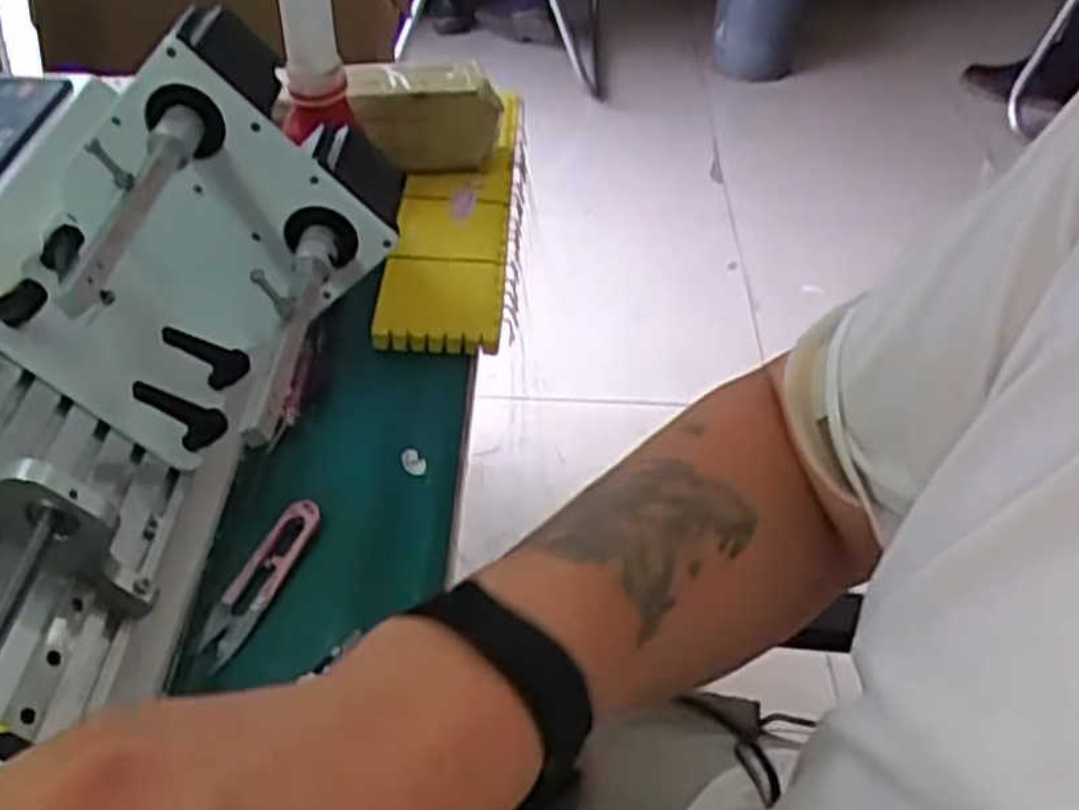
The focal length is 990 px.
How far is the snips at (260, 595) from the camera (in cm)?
48.6
